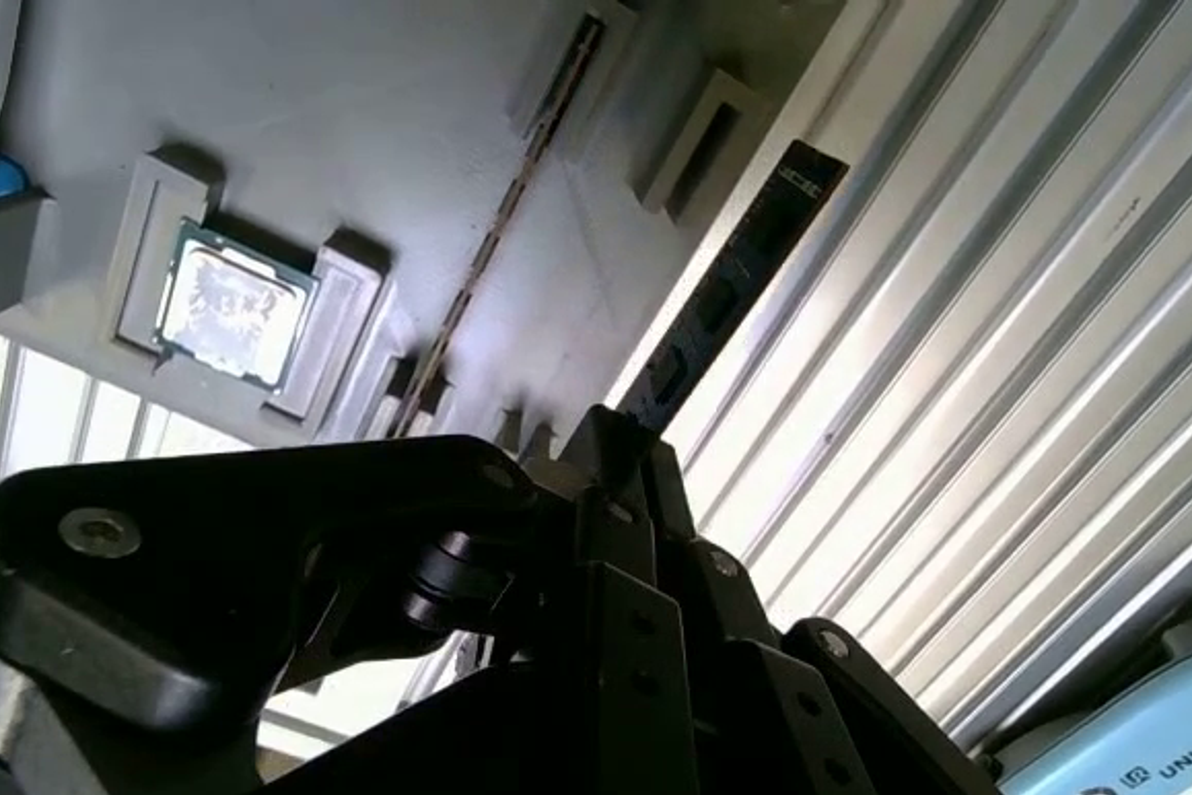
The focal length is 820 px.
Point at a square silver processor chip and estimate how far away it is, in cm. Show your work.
Location: (235, 303)
Edge pixels: (170, 284), (300, 331)
Span in pixels = √((300 - 170)² + (331 - 284)²) = 138 px
Physical span ≈ 3.5 cm
Depth = focal length · physical span / span in pixels = 820 · 3.5 / 138 = 20.8 cm
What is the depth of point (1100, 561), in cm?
28.8
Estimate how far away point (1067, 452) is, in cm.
26.5
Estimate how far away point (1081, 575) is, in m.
0.29
